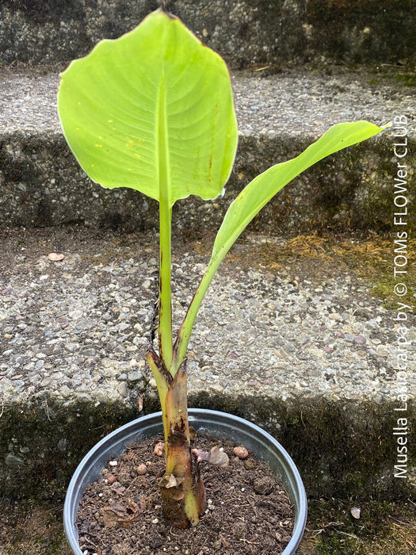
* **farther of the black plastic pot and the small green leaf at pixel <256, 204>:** black plastic pot
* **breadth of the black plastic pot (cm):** 17.6
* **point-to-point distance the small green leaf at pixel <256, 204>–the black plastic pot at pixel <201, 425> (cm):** 22.6
